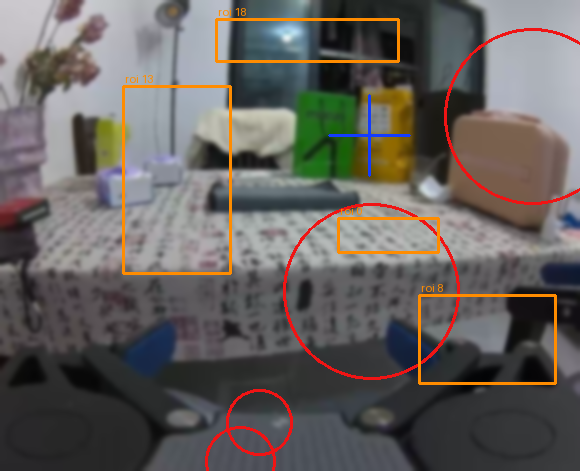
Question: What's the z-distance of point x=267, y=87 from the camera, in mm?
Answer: 2373

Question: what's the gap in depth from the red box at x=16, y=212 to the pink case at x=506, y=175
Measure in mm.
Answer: 182

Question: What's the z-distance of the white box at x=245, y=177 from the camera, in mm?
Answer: 858

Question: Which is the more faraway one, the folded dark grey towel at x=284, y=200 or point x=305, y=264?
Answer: folded dark grey towel at x=284, y=200

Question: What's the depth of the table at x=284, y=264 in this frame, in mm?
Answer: 389

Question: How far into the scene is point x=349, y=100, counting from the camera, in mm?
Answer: 966

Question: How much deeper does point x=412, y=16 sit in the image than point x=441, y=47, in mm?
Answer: 873

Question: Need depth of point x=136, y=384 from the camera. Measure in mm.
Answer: 67

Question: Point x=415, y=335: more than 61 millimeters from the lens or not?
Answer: Yes.

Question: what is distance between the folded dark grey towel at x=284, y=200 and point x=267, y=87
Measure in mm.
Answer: 2062

